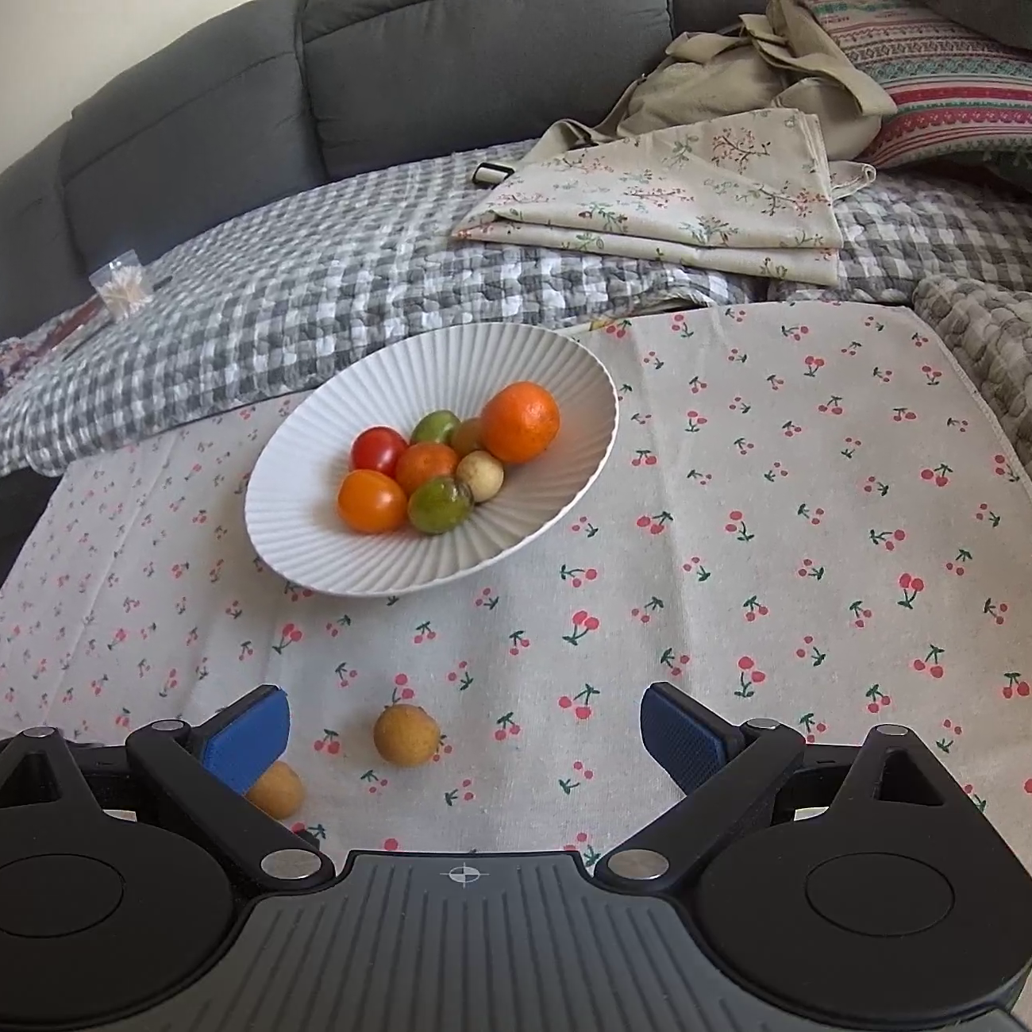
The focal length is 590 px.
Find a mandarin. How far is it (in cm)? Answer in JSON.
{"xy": [521, 420], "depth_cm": 28.7}
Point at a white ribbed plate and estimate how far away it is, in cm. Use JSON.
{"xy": [299, 508], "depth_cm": 33.3}
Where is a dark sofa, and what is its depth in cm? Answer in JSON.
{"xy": [385, 71], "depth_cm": 66.4}
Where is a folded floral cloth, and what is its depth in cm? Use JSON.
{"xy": [671, 198], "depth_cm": 41.2}
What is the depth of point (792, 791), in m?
0.076
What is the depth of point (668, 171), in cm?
44.2
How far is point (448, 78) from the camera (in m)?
0.647
